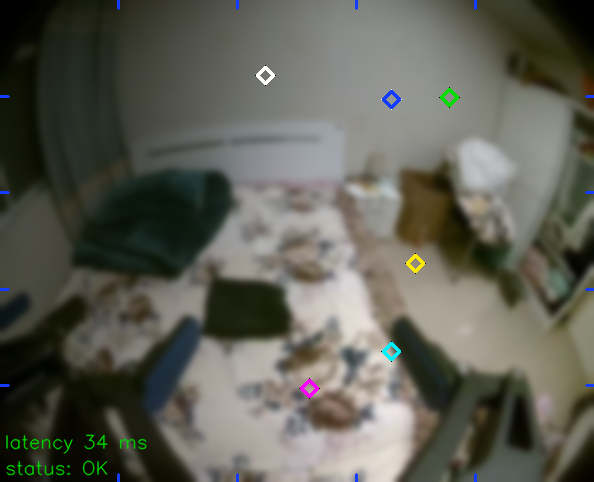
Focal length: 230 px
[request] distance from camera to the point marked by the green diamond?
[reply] ~1371 millimetres.
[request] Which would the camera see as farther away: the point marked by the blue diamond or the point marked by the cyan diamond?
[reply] The point marked by the blue diamond.
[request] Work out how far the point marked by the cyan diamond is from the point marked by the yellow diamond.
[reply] ~1325 millimetres.
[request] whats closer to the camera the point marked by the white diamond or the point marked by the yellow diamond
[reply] The point marked by the white diamond.
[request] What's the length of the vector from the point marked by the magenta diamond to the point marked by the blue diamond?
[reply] ~2001 millimetres.
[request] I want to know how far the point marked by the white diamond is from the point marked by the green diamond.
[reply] ~1625 millimetres.
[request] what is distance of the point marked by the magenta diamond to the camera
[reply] ~562 millimetres.
